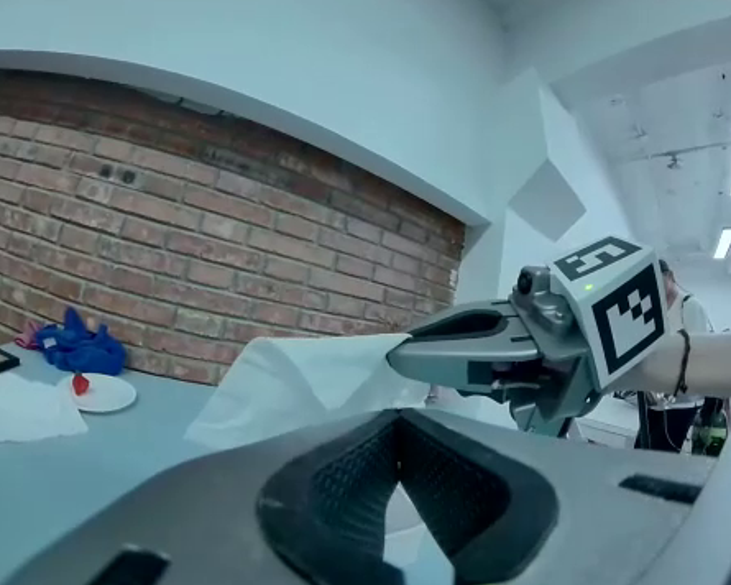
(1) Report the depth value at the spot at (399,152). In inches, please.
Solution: around 25.1 inches
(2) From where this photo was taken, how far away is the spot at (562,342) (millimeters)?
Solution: around 117 millimeters
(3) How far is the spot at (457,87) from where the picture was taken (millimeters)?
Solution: around 753 millimeters
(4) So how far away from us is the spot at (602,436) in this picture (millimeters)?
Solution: around 599 millimeters
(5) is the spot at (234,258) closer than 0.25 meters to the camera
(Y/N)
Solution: N
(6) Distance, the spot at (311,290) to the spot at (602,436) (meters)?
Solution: around 1.144 meters
